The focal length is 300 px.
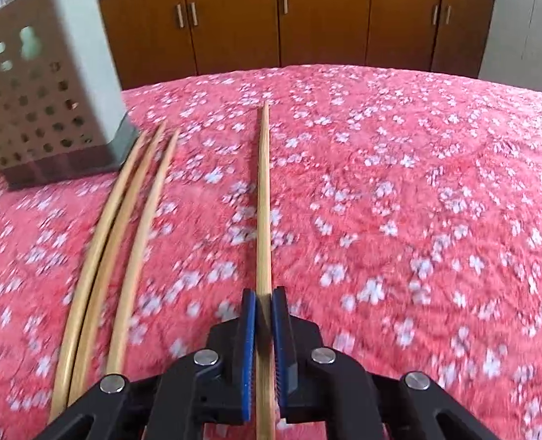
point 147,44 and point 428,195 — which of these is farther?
point 147,44

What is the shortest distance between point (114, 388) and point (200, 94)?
25.6 cm

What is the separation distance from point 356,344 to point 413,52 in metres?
1.549

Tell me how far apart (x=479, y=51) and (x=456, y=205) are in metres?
1.711

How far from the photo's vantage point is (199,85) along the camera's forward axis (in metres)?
0.273

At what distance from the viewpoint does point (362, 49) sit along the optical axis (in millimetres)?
1202

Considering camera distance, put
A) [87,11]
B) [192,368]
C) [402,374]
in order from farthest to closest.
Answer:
[87,11] > [402,374] > [192,368]

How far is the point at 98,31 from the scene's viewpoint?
0.480 feet

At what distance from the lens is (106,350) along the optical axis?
0.368 feet

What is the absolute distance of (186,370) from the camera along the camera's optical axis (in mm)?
68

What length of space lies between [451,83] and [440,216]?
0.243 metres

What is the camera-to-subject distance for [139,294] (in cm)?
13.1

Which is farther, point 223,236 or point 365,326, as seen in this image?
point 223,236

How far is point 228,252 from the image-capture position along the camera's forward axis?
14.6cm

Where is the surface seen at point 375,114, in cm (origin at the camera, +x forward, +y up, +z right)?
(23.0, 8.7, 8.6)

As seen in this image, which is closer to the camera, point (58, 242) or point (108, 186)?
point (58, 242)

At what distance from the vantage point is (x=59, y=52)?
0.121 meters

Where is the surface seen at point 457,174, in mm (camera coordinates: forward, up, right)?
(181, 32, 129)

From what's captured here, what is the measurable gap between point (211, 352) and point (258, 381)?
0.036m

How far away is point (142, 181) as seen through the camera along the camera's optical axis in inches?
7.09

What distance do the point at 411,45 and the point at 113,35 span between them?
1359mm

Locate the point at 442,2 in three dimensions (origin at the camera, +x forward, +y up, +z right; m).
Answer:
(0.985, 1.023, 0.817)

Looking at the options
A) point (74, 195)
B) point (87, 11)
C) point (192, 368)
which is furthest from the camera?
point (74, 195)
